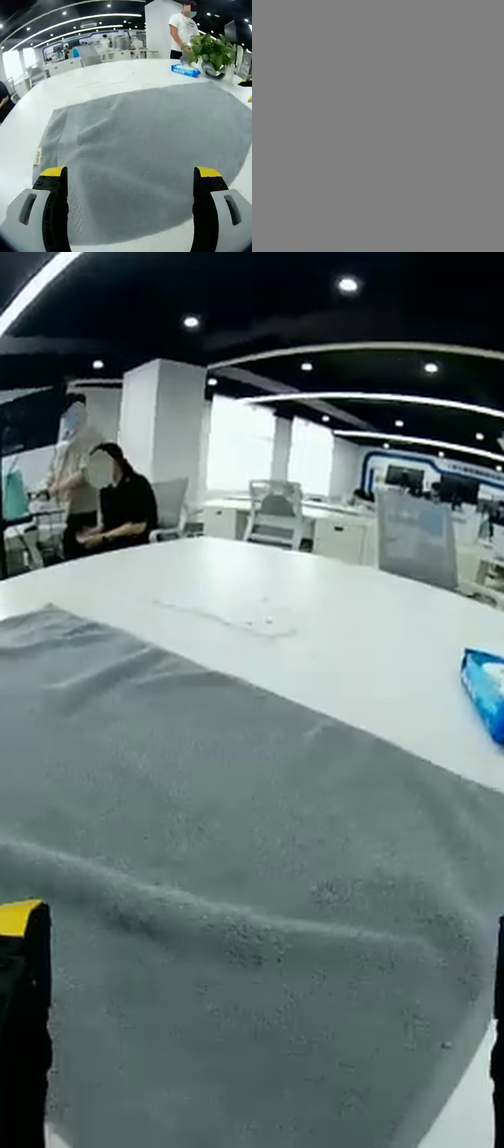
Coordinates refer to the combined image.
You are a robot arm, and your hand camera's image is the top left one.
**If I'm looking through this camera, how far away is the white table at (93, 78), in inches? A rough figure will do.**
Approx. 20 inches.

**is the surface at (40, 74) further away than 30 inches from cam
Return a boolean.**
True

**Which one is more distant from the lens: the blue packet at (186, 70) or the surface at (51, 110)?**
The blue packet at (186, 70).

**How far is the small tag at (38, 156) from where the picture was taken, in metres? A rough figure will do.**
Approx. 0.17 metres.

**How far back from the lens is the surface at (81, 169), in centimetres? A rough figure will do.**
Approx. 16 centimetres.

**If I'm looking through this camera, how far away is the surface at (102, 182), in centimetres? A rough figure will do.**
Approx. 14 centimetres.

